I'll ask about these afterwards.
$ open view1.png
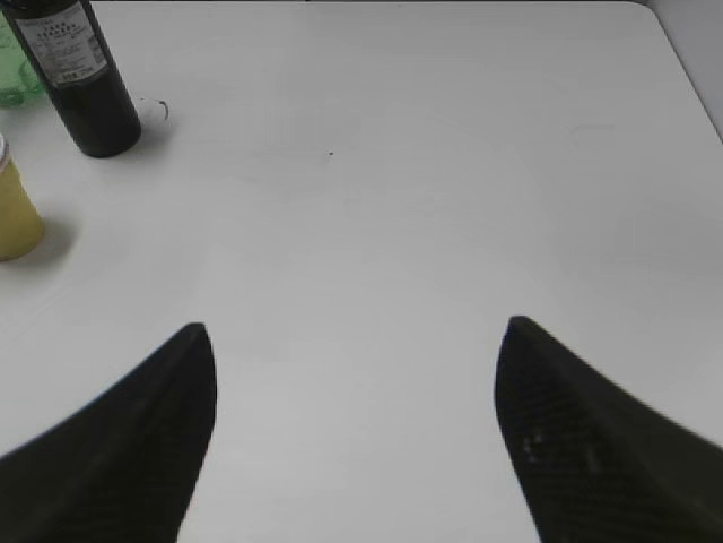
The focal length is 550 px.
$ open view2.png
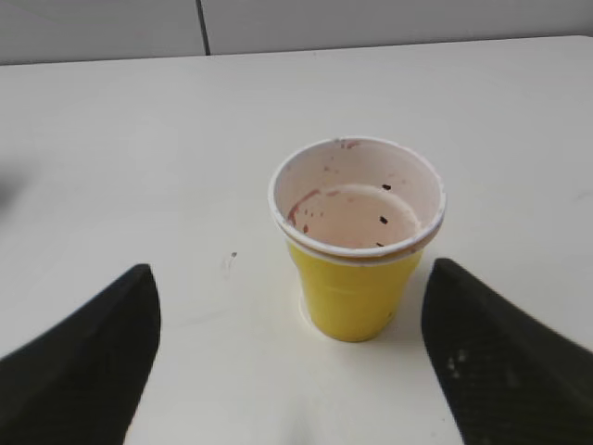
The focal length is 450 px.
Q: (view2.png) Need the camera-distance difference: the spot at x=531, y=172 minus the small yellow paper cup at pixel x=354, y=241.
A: 0.066 m
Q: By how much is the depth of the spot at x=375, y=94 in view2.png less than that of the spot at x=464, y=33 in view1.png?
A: 0.202 m
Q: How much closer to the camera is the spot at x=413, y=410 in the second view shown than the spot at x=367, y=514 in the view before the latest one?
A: 0.105 m
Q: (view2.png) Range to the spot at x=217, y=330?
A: 0.236 m
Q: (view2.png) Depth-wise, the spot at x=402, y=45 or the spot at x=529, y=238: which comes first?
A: The spot at x=529, y=238
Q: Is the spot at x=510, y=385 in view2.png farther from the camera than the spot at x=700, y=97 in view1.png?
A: Nope
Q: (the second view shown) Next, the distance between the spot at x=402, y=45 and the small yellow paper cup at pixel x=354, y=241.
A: 0.284 m
